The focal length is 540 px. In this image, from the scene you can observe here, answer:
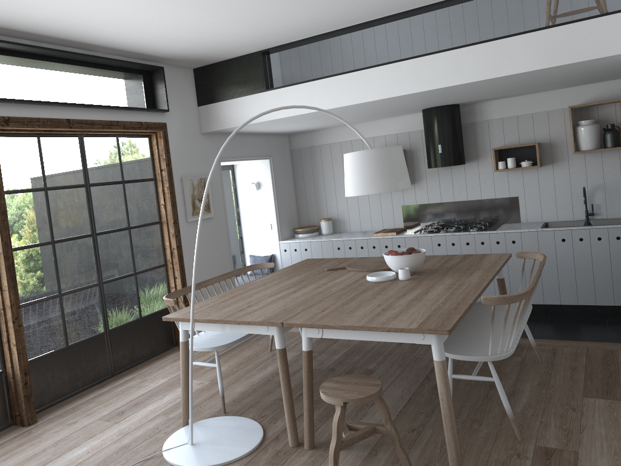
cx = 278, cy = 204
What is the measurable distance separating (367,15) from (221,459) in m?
3.56

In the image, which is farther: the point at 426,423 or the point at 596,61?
the point at 596,61

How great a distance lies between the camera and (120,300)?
16.0 feet

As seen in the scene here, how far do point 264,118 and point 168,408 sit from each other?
2834mm

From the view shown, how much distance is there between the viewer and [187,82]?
18.6 feet

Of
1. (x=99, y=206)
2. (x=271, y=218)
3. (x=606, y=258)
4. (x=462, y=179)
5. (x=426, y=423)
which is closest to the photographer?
(x=426, y=423)

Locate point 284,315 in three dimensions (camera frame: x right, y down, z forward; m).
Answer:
(0.03, 0.66, 3.19)

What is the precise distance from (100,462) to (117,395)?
42.0 inches

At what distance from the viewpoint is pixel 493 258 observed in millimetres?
4180

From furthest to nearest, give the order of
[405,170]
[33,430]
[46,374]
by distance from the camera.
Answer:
1. [46,374]
2. [33,430]
3. [405,170]

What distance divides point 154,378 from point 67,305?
0.96 m

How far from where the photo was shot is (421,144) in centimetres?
648

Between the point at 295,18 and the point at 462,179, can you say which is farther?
the point at 462,179

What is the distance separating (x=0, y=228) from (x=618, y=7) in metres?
4.68

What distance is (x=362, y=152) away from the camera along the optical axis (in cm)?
349

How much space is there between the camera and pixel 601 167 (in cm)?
555

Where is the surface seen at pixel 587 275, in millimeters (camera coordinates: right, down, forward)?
(2996, 689, 5212)

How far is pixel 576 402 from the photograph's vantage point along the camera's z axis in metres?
3.25

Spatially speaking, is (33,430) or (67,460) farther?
(33,430)

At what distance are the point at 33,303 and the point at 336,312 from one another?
246cm

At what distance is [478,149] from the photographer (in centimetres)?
615

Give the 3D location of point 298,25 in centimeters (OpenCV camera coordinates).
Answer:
(15, -153, 460)

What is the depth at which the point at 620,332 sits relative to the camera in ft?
15.5
